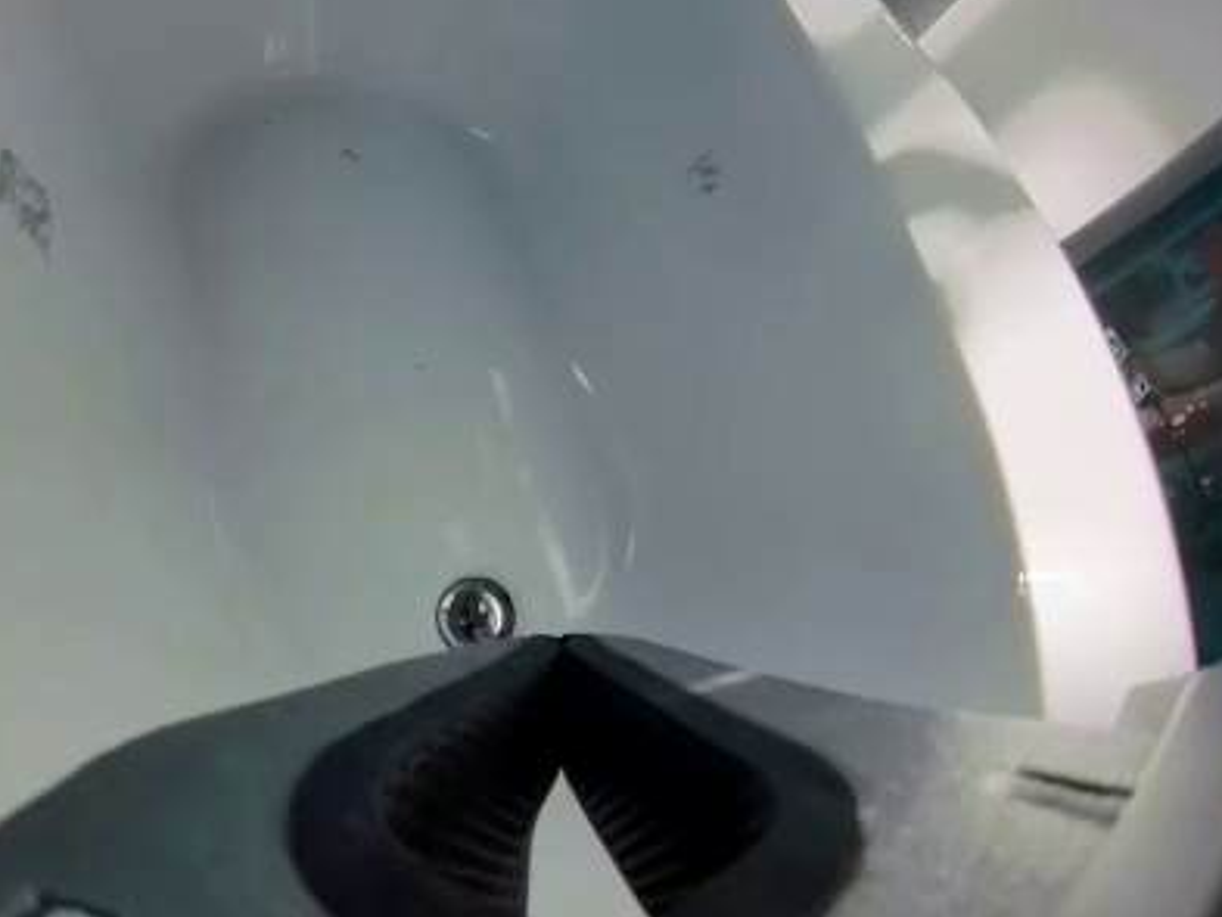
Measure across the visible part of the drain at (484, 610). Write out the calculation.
Physical size ≈ 6.7 cm
Edge pixels: (436, 610), (514, 610)
Size in the image = 514 - 436 = 78 px
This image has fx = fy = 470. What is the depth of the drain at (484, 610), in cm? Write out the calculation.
Depth = focal length * physical size / size in the image = 470 * 6.7 / 78 = 40.4 cm
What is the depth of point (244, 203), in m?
0.44
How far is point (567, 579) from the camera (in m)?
0.42
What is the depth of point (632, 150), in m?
0.45
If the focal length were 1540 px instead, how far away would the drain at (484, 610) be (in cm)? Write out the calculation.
Depth = focal length * physical size / size in the image = 1540 * 6.7 / 78 = 132.3 cm
